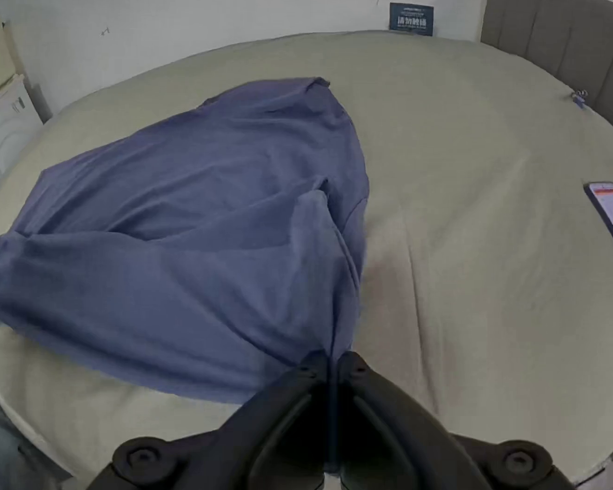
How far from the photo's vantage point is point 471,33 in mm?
677

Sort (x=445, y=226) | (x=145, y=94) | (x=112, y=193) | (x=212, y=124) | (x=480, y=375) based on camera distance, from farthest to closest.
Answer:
(x=145, y=94), (x=212, y=124), (x=112, y=193), (x=445, y=226), (x=480, y=375)

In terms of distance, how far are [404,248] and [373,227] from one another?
30 millimetres

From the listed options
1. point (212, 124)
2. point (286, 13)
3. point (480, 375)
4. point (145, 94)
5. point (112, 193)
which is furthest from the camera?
point (286, 13)

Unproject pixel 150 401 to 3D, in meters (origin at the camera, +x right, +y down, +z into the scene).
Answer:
(-0.114, 0.111, 0.149)

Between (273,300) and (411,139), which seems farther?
(411,139)

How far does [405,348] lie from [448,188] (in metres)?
0.150

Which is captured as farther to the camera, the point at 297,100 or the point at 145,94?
the point at 145,94

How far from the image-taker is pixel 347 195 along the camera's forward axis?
0.676 ft

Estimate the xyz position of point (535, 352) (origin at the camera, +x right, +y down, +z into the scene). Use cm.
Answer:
(15.5, 7.7, 12.6)

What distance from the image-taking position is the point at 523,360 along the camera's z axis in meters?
0.126

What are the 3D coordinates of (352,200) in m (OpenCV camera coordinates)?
(0.036, -0.035, 0.205)

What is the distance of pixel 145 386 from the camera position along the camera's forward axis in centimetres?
15.2

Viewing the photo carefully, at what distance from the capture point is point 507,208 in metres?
0.192

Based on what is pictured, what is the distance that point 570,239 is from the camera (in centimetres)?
16.1

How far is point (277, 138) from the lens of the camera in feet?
0.837

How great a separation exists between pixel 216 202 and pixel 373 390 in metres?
0.197

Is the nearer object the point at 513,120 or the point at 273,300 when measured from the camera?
the point at 273,300

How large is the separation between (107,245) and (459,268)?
295mm

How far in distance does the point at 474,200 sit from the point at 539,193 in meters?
0.088

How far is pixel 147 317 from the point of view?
0.167 meters

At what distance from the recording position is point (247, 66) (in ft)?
1.674

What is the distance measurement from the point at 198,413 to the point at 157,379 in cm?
3.8
